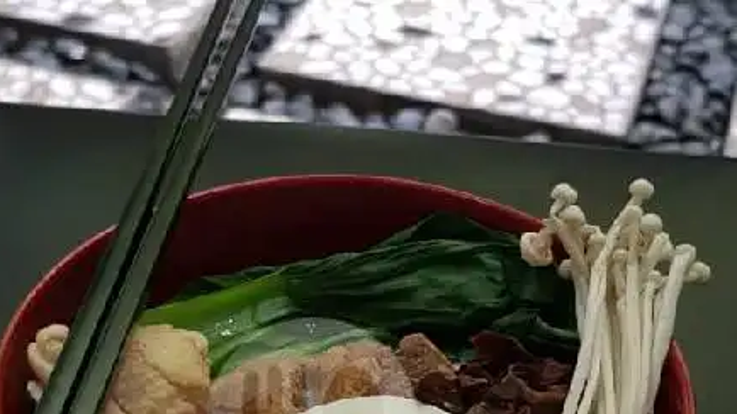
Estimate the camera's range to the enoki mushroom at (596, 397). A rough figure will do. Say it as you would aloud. fifty-three centimetres
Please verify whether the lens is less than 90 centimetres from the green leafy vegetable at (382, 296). yes
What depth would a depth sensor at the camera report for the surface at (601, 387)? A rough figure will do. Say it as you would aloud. fifty-three centimetres
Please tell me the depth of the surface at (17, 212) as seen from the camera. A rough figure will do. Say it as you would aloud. sixty-nine centimetres
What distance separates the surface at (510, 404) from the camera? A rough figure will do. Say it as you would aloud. fifty-four centimetres
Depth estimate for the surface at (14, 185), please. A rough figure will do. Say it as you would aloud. seventy centimetres
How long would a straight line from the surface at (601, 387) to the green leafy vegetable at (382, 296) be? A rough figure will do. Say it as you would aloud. eight centimetres
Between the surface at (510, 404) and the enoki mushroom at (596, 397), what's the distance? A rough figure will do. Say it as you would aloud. two centimetres
